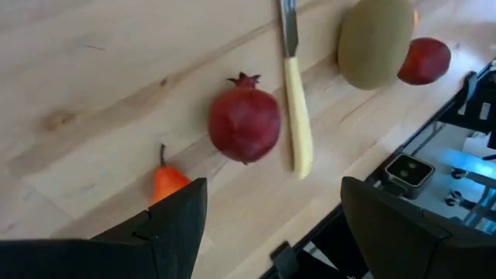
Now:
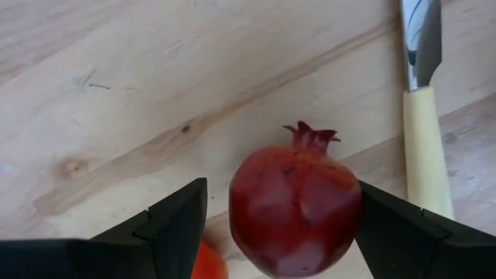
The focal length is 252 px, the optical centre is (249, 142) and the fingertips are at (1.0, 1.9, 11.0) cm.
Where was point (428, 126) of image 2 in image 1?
[297, 78]
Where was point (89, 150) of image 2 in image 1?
[78, 103]
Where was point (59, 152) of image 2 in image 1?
[48, 106]
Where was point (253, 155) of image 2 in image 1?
[223, 94]
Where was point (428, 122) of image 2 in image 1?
[296, 75]
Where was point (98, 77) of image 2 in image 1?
[95, 40]
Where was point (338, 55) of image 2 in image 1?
[251, 37]
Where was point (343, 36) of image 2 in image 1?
[253, 26]
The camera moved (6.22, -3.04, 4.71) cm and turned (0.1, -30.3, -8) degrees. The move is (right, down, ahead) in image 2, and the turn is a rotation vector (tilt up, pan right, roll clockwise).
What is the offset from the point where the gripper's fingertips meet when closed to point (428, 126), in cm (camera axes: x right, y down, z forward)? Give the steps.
Same point in image 1: (297, 78)
Lens distortion: small
Corrected for the turn = (297, 78) rotated by (-0.1, 30.3, 8) degrees = (481, 79)
Parallax in x = 481 - 428 = 53 px
Pixels from centre = 481 - 249 = 232 px
Depth = (focal length · move right - pixels from centre · move ahead) / parallax = (252 · 6.22 - 232 · 4.71) / 53 = (1567.44 - 1092.72) / 53 = 474.72 / 53 = 9.0 cm
Right of the camera = (x - centre x) · depth / focal length = (428 - 249) · 9.0 / 252 = 6.4 cm
Down from the camera = (y - centre y) · depth / focal length = (126 - 142) · 9.0 / 252 = -0.6 cm
Offset = (right, down, depth) - fingertips = (6.4, -0.6, 9.0) - (1.0, 1.9, 11.0) = (5.4, -2.5, -2.0) cm
Between the fingers? no
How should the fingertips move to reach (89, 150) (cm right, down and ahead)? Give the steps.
Same point in image 1: (78, 103)
Lens distortion: small
Corrected for the turn = (78, 103) rotated by (-0.1, 30.3, 8) degrees = (237, 99)
Parallax in x = 237 - 89 = 148 px
Pixels from centre = 237 - 249 = -12 px
Depth = (focal length · move right - pixels from centre · move ahead) / parallax = (252 · 6.22 - (-12) · 4.71) / 148 = (1567.44 - (-56.52)) / 148 = 1623.96 / 148 = 11.0 cm
Right of the camera = (x - centre x) · depth / focal length = (89 - 249) · 11.0 / 252 = -7.0 cm
Down from the camera = (y - centre y) · depth / focal length = (150 - 142) · 11.0 / 252 = 0.3 cm
Offset = (right, down, depth) - fingertips = (-7.0, 0.3, 11.0) - (1.0, 1.9, 11.0) = (-8.0, -1.6, 0.0) cm
Between the fingers? no
